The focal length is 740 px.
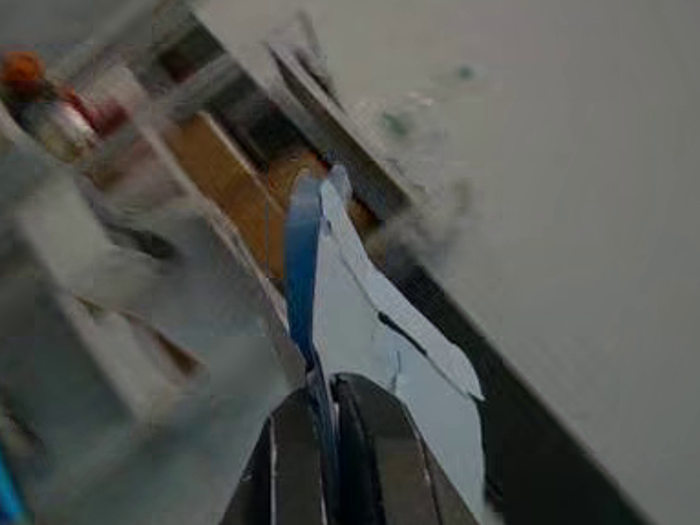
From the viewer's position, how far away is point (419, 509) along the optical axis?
78 mm

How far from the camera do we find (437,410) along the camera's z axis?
18.8 cm

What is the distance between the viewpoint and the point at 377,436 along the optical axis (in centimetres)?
8.7

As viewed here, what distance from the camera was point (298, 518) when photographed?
0.075 metres

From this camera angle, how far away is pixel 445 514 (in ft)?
0.256

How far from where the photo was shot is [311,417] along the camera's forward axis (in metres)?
0.093

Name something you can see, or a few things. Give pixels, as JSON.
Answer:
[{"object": "scrap", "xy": [370, 317]}]
